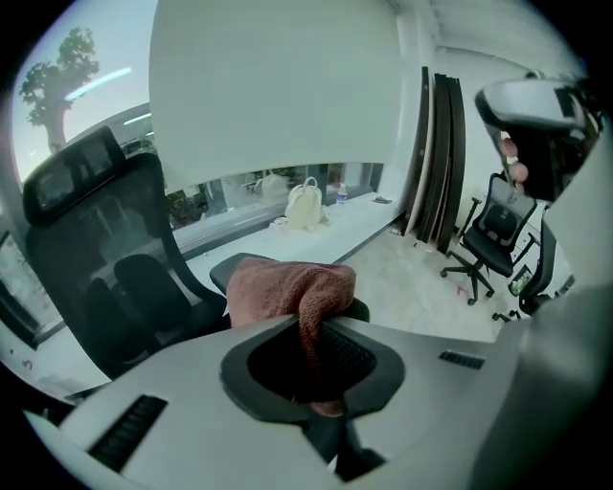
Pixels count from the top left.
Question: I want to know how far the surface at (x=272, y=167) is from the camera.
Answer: 58.8 centimetres.

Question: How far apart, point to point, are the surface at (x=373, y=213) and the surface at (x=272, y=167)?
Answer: 88.6 centimetres.

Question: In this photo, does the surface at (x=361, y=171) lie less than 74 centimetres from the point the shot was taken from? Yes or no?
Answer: No.

